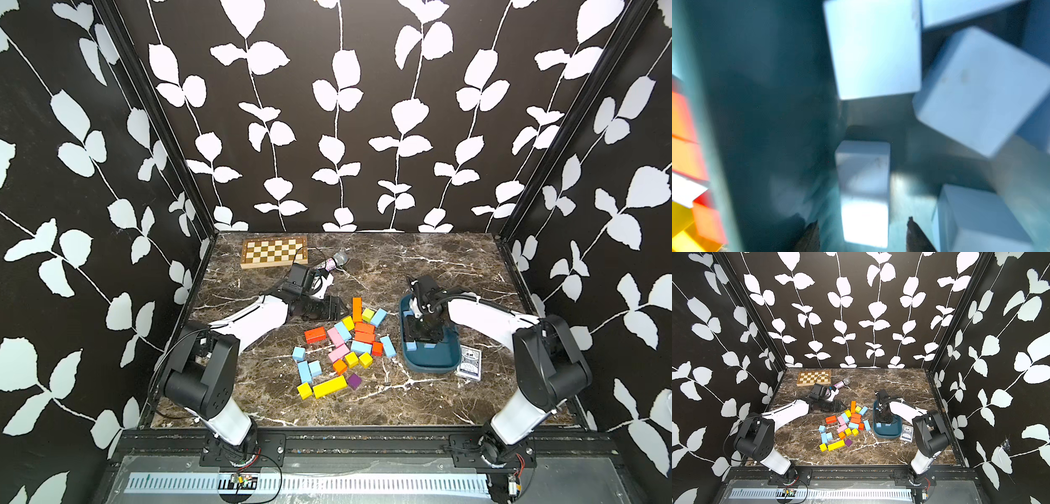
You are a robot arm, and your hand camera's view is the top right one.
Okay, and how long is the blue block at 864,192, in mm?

61 millimetres

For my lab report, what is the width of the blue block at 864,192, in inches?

1.1 inches

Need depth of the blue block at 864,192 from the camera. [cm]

9.6 centimetres

